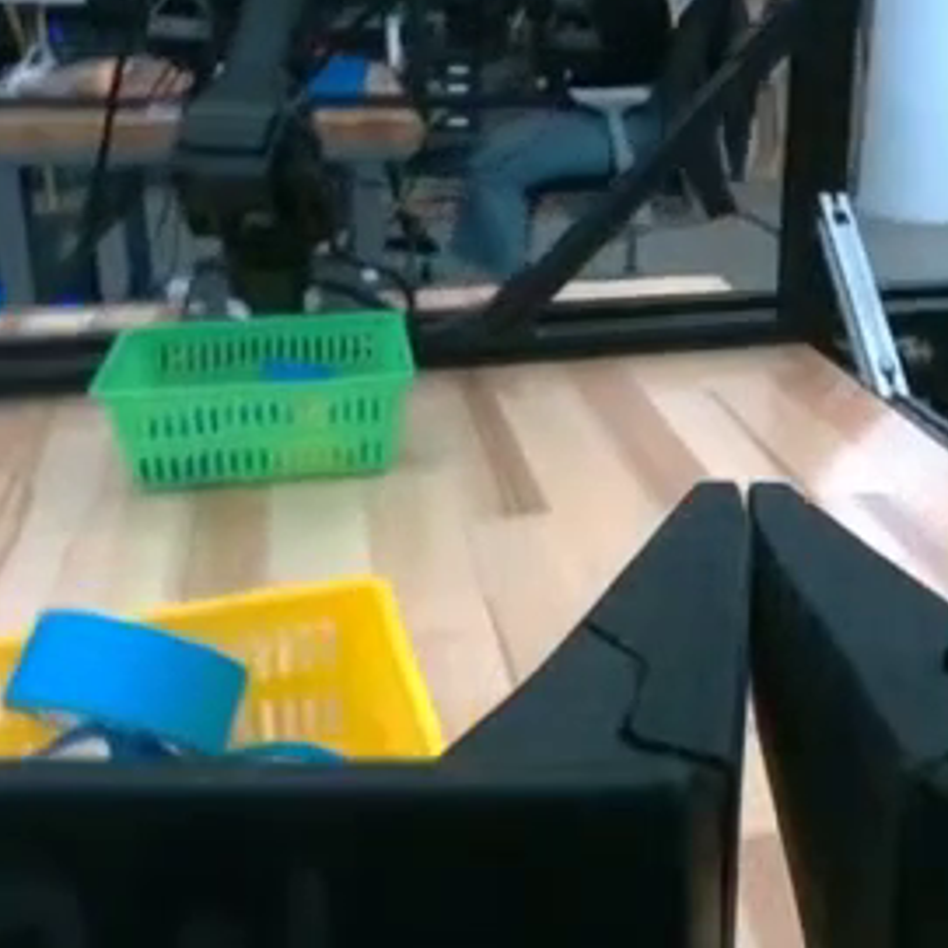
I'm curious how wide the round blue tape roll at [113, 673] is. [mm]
approx. 26 mm
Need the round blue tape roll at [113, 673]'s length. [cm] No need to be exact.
approx. 6 cm
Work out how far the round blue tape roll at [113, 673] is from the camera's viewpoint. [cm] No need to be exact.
approx. 29 cm
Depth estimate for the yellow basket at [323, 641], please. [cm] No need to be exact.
approx. 37 cm
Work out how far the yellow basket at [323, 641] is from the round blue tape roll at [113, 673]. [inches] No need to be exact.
approx. 3 in
